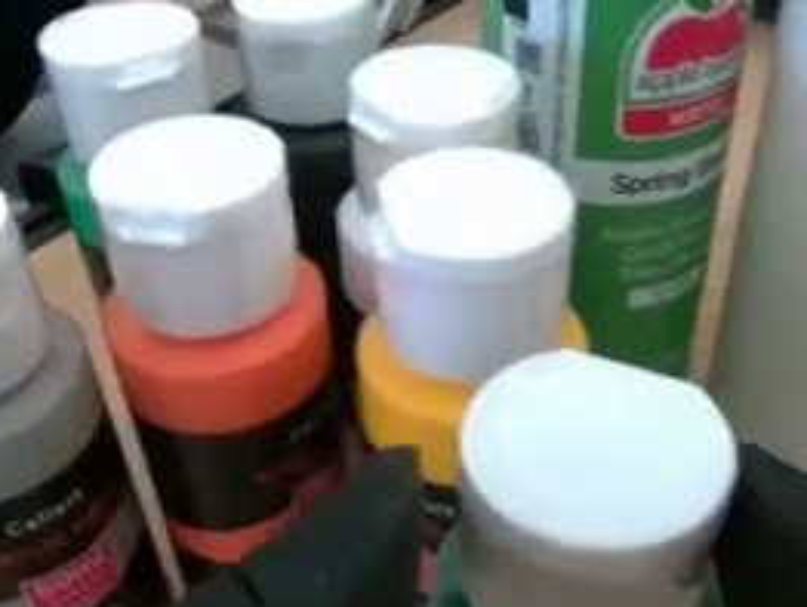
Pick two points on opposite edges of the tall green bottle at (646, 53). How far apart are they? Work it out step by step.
Actual size ~ 4.7 cm
Endpoints: (480, 24), (741, 70)
Size in pixels = sqrt((741 - 480)**2 + (70 - 24)**2) = 265 px
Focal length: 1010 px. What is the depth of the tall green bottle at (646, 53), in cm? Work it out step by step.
Distance from the camera = focal length * actual size / size in pixels = 1010 * 4.7 / 265 = 17.9 cm
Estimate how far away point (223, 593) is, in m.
0.071
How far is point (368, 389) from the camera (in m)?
0.142
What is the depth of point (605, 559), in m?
0.091
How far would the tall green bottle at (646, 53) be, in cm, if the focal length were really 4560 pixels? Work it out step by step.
Distance from the camera = focal length * actual size / size in pixels = 4560 * 4.7 / 265 = 80.9 cm
